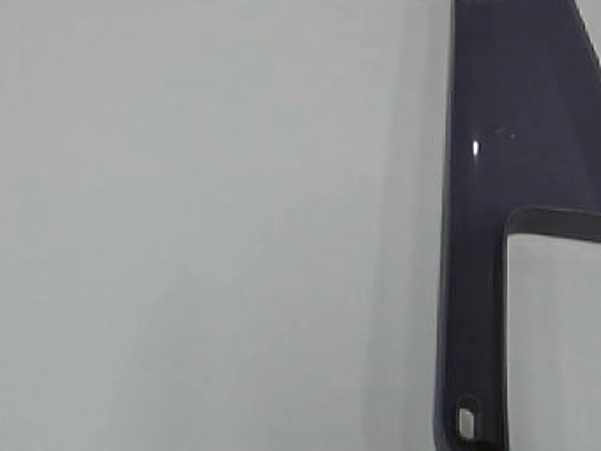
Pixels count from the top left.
Q1. how much further does the gripper need to advance to be level with the dustpan
Give it in mm.
A1. 371 mm

Q2. The dustpan, left or right of the fingertips, and how much in mm?
A2. right: 164 mm

